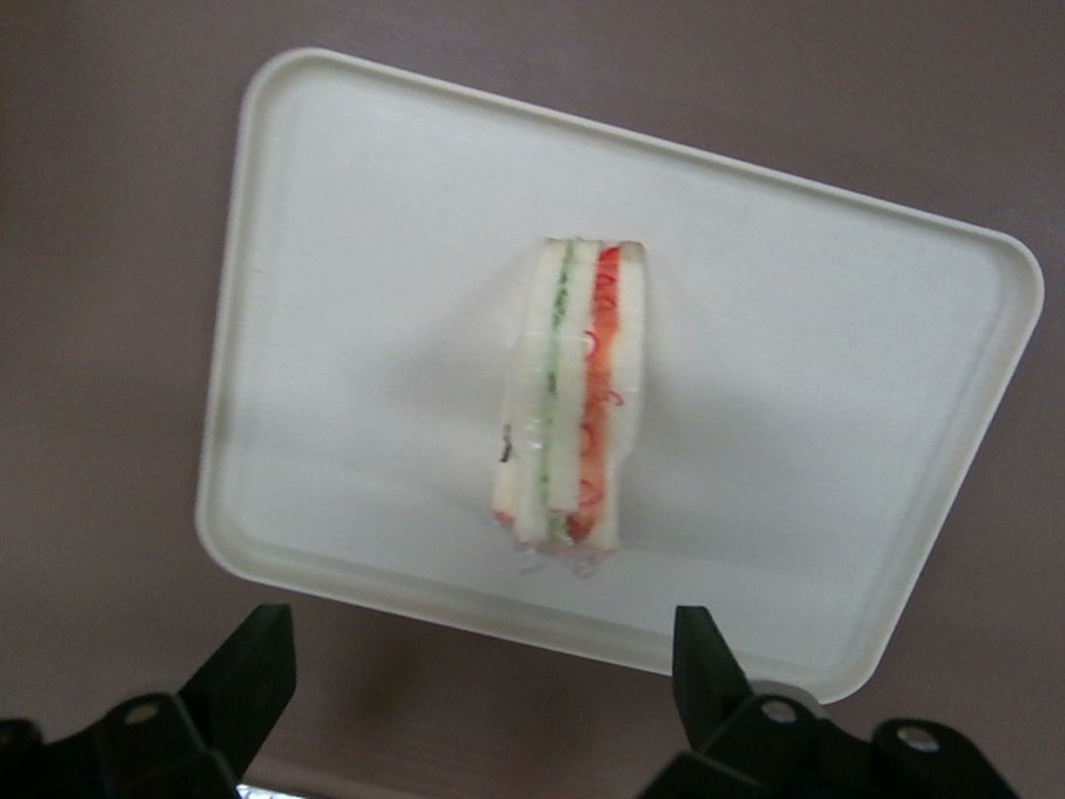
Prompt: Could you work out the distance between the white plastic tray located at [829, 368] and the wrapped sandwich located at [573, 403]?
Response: The white plastic tray located at [829, 368] and the wrapped sandwich located at [573, 403] are 5.8 inches apart.

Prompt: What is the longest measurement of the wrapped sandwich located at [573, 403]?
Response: The real-world length of the wrapped sandwich located at [573, 403] comes to approximately 5.4 inches.

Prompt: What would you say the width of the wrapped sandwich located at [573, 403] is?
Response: Width-wise, the wrapped sandwich located at [573, 403] comes in at 2.2 inches.

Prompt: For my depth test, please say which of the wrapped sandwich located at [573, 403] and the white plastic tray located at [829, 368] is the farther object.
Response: In terms of distance to the camera, between the wrapped sandwich located at [573, 403] and the white plastic tray located at [829, 368] the larger belongs to the white plastic tray.

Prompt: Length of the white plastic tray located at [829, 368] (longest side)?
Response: The length of the white plastic tray located at [829, 368] is about 15.2 inches.

